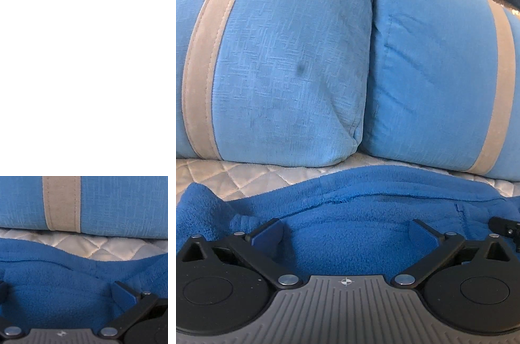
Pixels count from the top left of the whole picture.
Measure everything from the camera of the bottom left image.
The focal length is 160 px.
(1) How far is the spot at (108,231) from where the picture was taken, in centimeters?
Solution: 21.0cm
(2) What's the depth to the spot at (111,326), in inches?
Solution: 2.5in
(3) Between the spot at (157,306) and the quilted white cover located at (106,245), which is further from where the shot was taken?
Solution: The quilted white cover located at (106,245)
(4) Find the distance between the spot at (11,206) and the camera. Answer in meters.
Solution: 0.190m
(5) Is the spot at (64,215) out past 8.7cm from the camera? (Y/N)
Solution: Y
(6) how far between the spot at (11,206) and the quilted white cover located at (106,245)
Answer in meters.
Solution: 0.134m
